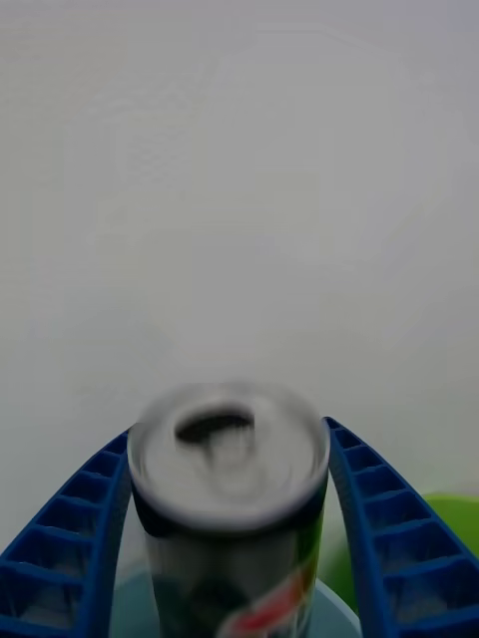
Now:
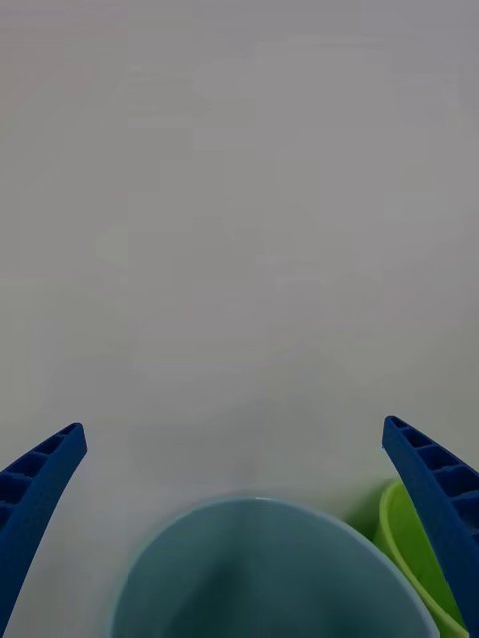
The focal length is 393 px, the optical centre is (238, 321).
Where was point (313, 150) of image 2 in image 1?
[223, 152]
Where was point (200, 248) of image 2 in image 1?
[100, 283]
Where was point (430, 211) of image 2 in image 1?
[380, 207]
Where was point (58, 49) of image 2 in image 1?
out of view
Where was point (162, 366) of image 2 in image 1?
[78, 419]
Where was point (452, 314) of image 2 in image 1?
[426, 322]
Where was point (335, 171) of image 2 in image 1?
[254, 174]
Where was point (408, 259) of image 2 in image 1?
[360, 266]
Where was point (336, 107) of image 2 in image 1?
[244, 98]
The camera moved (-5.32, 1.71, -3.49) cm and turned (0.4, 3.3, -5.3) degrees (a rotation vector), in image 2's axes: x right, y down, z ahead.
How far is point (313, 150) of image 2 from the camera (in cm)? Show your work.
Match in image 1: (223, 152)
Lens distortion: small
With the camera's turn undone = (223, 152) rotated by (-0.4, -3.3, 5.3) degrees = (216, 153)
Parallax in x = 216 - 313 = -97 px
Pixels from centre = 216 - 238 = -22 px
Depth = (focal length · move right - pixels from centre · move ahead) / parallax = (393 · (-5.32) - (-22) · (-3.49)) / (-97) = (-2090.76 - 76.78) / (-97) = -2167.54 / (-97) = 22.3 cm
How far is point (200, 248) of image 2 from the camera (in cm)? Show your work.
Match in image 1: (100, 283)
Lens distortion: small
With the camera's turn undone = (100, 283) rotated by (-0.4, -3.3, 5.3) degrees = (78, 271)
Parallax in x = 78 - 200 = -122 px
Pixels from centre = 78 - 238 = -160 px
Depth = (focal length · move right - pixels from centre · move ahead) / parallax = (393 · (-5.32) - (-160) · (-3.49)) / (-122) = (-2090.76 - 558.4) / (-122) = -2649.16 / (-122) = 21.7 cm
